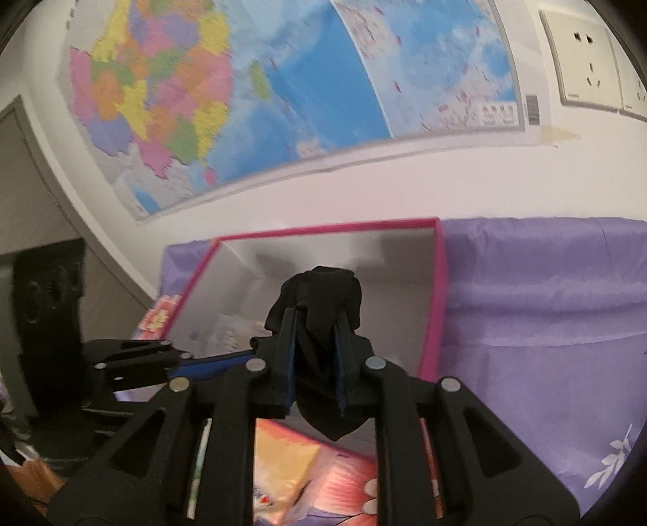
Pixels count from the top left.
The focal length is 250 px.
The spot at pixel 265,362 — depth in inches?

3.0

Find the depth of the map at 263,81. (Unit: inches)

8.2

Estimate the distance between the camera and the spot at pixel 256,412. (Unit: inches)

2.5

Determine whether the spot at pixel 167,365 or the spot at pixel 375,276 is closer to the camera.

spot at pixel 167,365

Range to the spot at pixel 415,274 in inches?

9.3

